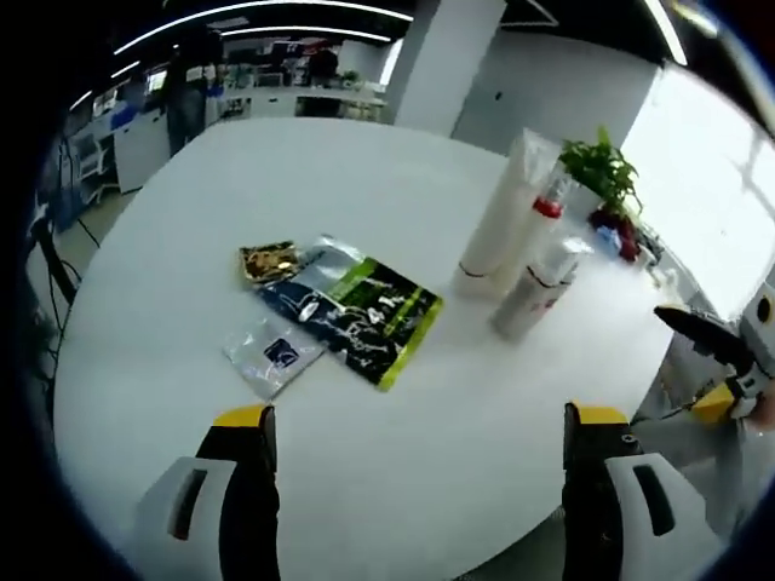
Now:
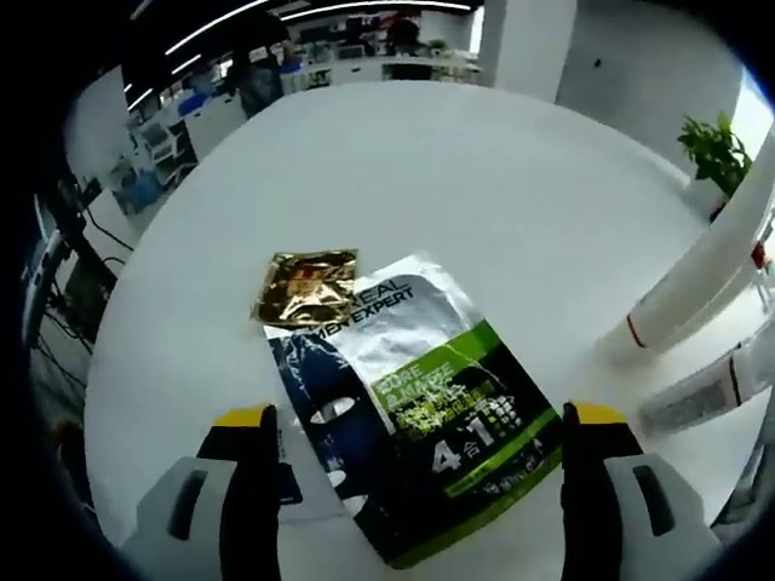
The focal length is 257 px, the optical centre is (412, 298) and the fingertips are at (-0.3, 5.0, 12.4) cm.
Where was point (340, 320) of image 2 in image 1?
[295, 272]
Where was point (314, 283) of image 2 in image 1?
[272, 258]
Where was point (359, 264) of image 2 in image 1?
[295, 246]
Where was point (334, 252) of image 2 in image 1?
[278, 243]
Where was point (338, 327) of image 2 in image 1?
[294, 275]
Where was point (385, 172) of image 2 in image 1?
[306, 194]
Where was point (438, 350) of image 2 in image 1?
[350, 272]
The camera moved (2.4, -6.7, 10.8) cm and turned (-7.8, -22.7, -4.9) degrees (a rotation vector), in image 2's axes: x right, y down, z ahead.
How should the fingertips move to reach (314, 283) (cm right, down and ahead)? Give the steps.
In image 1: (272, 258)
Lens distortion: too large to triangulate
Depth ≈ 15.7 cm
Right of the camera ≈ -6.3 cm
Down from the camera ≈ -0.9 cm
Offset = (right, down, depth) − fingertips = (-6.3, -0.9, 15.7) − (-0.3, 5.0, 12.4) = (-6.0, -5.9, 3.3) cm
Between the fingers? no
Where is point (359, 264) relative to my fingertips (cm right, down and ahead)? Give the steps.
In image 1: (295, 246)
Lens distortion: too large to triangulate
Depth ≈ 16.9 cm
Right of the camera = (x − centre x) × depth ÷ focal length = (359 − 412) × 16.9 ÷ 257 = -3.5 cm
Down from the camera = (y − centre y) × depth ÷ focal length = (264 − 298) × 16.9 ÷ 257 = -2.2 cm
Offset = (right, down, depth) − fingertips = (-3.5, -2.2, 16.9) − (-0.3, 5.0, 12.4) = (-3.2, -7.2, 4.5) cm
Between the fingers? no
